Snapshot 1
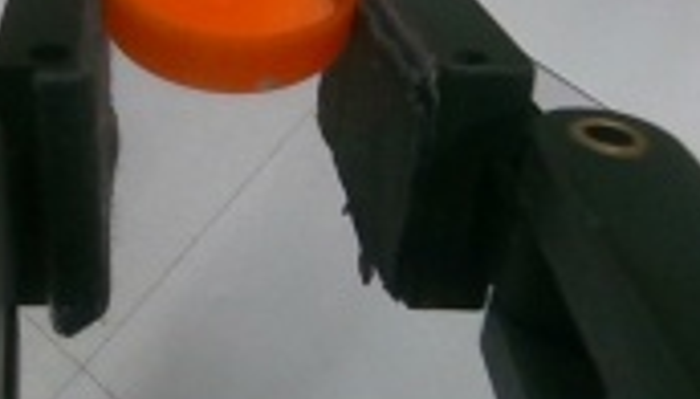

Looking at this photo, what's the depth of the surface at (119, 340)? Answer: About 0.15 m from the camera.
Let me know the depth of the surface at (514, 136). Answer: The depth is 0.09 m.
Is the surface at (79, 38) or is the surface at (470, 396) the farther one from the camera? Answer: The surface at (470, 396).
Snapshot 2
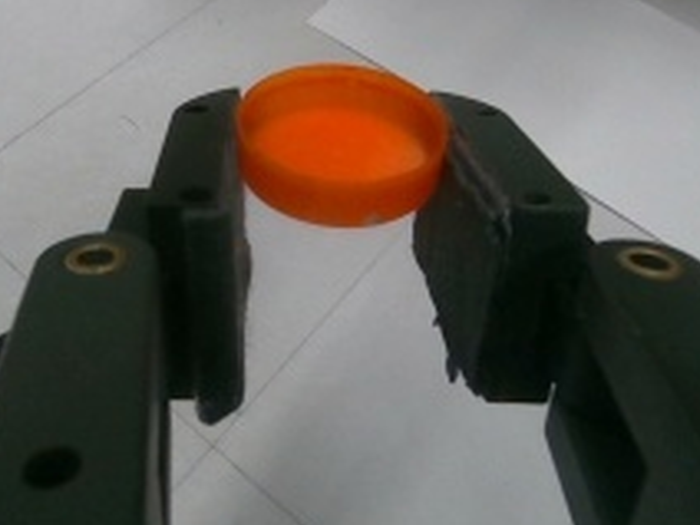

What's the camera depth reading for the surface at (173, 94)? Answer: About 0.19 m.
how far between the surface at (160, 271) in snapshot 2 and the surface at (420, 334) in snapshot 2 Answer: About 0.10 m, straight-line.
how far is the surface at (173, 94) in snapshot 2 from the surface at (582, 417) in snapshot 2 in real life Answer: Close to 0.15 m.
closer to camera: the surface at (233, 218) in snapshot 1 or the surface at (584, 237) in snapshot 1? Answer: The surface at (584, 237) in snapshot 1, it seems.
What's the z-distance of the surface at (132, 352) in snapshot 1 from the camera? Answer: I'd say 0.15 m.
